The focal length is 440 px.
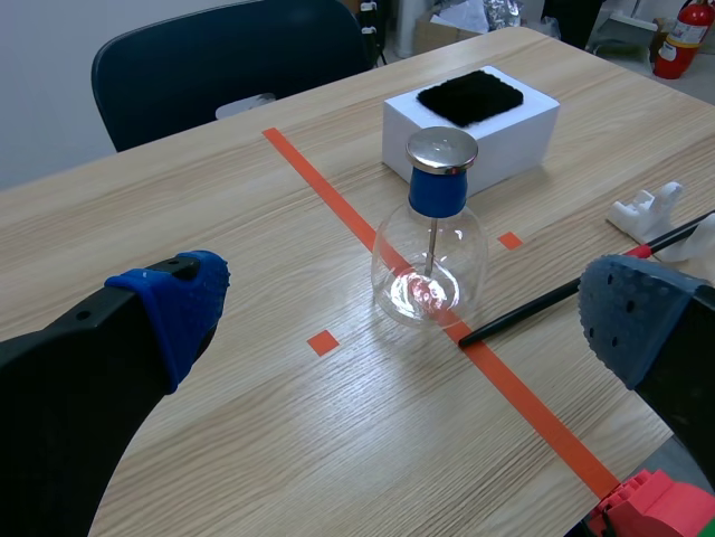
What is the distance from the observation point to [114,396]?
3.08 inches

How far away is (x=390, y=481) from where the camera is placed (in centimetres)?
29.6

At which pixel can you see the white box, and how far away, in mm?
(520, 140), 463 mm

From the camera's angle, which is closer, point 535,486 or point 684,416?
point 684,416

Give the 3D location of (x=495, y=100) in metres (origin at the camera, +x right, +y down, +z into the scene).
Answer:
(0.141, -0.185, 0.460)

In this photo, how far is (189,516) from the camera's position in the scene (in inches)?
11.17

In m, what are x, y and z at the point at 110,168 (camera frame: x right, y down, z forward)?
(-0.304, -0.131, 0.528)

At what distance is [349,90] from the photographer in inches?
25.28

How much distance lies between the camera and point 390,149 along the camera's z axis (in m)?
0.499

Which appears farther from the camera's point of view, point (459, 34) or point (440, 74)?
point (459, 34)

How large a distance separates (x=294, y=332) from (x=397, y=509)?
0.521 ft

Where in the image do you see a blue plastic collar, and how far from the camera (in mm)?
(437,190), 287 mm

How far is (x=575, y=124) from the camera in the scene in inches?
22.63

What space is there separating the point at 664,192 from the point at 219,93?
59.9 centimetres

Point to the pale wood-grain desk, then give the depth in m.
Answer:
[222,223], 0.463 m

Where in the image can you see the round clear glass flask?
[430, 269]

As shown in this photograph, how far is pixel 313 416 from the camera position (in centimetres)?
32.6

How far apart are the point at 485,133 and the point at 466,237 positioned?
16.0 cm

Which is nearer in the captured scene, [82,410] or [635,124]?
[82,410]

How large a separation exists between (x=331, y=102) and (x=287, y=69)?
5.66 inches

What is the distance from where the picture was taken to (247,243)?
0.444 meters

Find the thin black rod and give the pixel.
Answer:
[524, 308]
